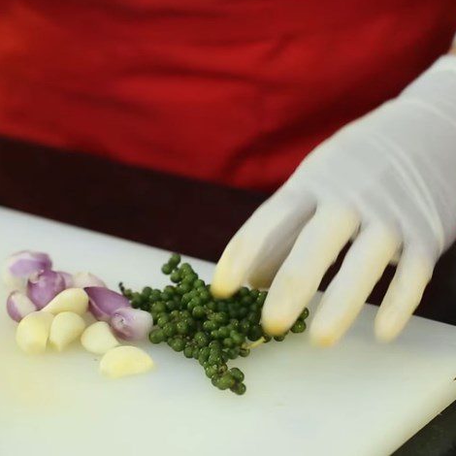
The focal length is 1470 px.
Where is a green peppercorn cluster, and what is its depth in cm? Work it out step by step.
Position in the image: (206, 322)
Edge pixels: (120, 283), (281, 340)
Apparent size = sqrt((281 - 120)**2 + (340 - 283)**2) = 171 px
Actual size ~ 8.8 cm
Depth = focal length * actual size / apparent size = 1470 * 8.8 / 171 = 75.6 cm
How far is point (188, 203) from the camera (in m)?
0.93
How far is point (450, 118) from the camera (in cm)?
81.7
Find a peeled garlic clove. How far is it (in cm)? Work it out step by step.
Position in the image: (125, 362)
Edge pixels: (100, 365), (151, 359)
Apparent size = sqrt((151 - 100)**2 + (365 - 359)**2) = 51 px
Actual size ~ 2.7 cm
Depth = focal length * actual size / apparent size = 1470 * 2.7 / 51 = 77.8 cm
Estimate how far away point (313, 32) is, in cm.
97.9
